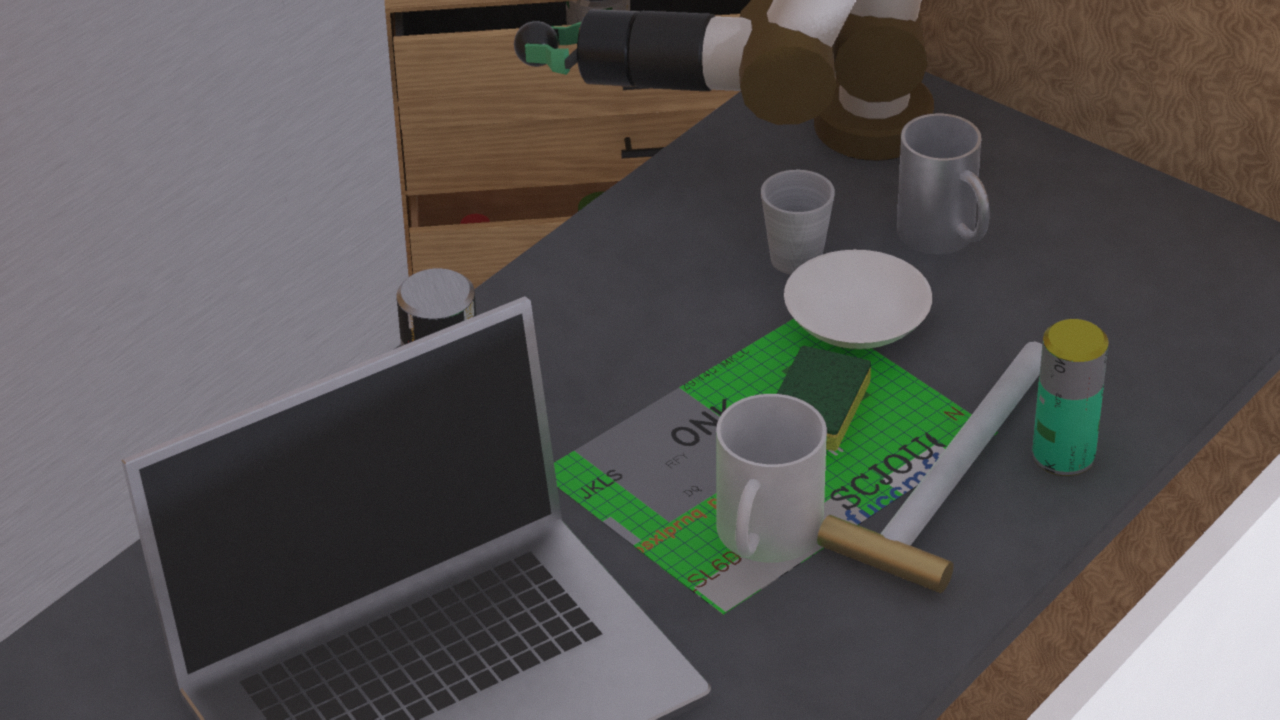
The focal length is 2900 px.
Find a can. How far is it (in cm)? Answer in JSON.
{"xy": [1069, 397], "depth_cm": 237.1}
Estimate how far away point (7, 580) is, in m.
3.674
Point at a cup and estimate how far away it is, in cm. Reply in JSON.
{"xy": [796, 216], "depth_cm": 258.9}
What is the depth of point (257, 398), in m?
3.934
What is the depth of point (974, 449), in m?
2.428
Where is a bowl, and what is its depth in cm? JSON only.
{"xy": [858, 298], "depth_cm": 260.9}
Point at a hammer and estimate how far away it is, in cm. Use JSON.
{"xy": [934, 488], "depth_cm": 238.6}
